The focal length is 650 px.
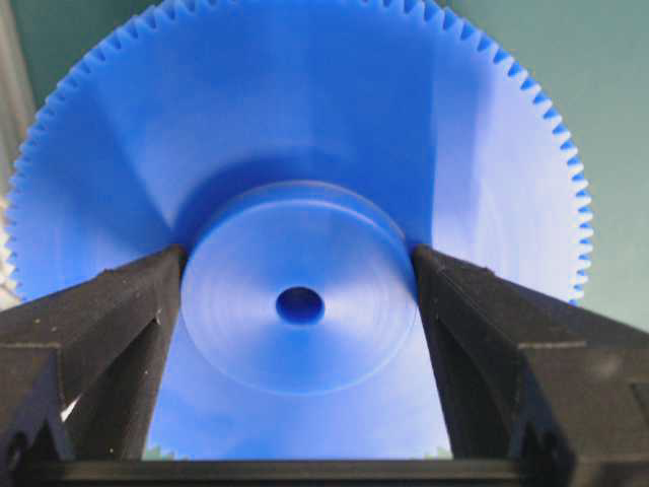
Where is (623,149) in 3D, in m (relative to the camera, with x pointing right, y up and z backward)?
(0.098, 0.028, -0.202)

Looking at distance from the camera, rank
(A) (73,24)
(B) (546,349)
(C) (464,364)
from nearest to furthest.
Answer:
(B) (546,349) < (C) (464,364) < (A) (73,24)

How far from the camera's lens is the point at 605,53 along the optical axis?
0.194 meters

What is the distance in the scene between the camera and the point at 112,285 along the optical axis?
129 millimetres

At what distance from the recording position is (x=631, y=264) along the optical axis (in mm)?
212

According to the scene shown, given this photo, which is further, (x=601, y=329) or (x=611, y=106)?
(x=611, y=106)

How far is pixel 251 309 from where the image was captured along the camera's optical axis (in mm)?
162

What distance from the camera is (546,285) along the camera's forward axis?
17.8 cm

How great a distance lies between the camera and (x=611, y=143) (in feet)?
0.662

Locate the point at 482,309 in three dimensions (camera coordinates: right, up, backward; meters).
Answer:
(0.029, -0.012, -0.112)

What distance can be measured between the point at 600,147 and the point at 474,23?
5.7 cm

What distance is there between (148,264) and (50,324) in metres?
0.041

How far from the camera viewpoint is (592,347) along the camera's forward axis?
94 millimetres

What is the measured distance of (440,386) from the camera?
0.141 meters

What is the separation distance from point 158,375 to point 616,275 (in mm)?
151

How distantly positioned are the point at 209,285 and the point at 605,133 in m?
0.132

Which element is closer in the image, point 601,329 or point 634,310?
point 601,329
